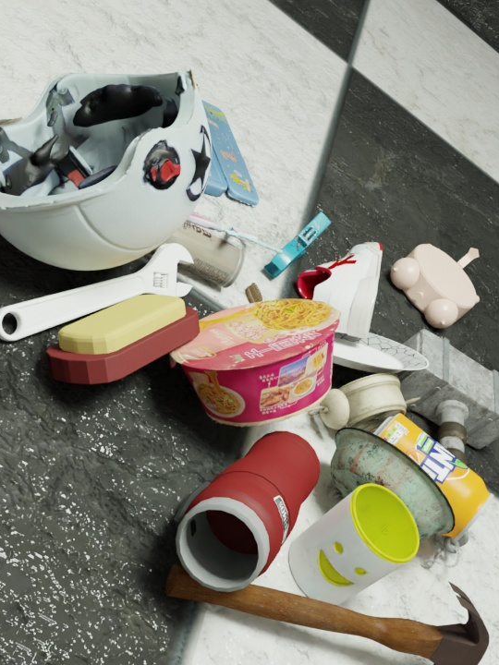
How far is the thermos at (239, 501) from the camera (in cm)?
77.8
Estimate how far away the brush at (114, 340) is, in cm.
83.8
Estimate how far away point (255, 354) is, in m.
0.844
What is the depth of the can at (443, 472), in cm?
95.1
